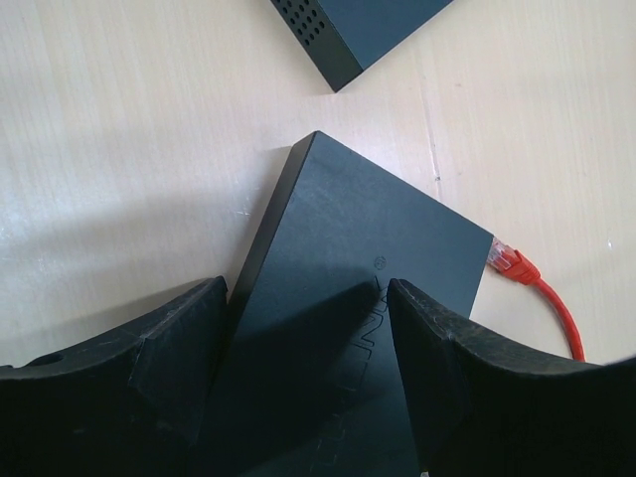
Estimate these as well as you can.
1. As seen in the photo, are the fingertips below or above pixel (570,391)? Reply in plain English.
In the photo, the fingertips are above pixel (570,391).
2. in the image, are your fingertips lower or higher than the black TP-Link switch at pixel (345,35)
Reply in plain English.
In the image, the fingertips appear lower than the black TP-Link switch at pixel (345,35).
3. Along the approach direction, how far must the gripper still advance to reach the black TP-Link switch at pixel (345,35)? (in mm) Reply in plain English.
That'd be 74 millimeters.
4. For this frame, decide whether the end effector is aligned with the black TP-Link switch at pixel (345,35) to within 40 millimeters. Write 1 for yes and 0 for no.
0
